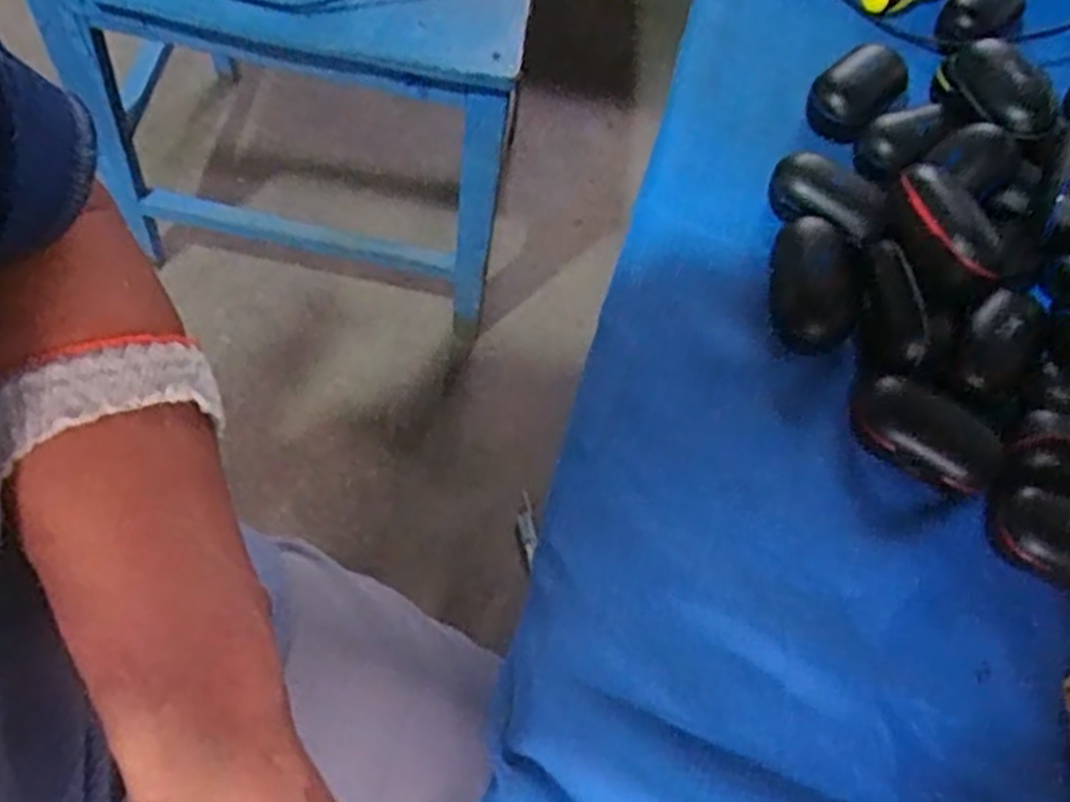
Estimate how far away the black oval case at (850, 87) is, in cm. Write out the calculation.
Edge pixels: (811, 129), (899, 53)
True size ~ 6.5 cm
Apparent size = sqrt((899 - 811)**2 + (129 - 53)**2) = 116 px
Focal length ~ 860 px
Distance = focal length * true size / apparent size = 860 * 6.5 / 116 = 48.2 cm
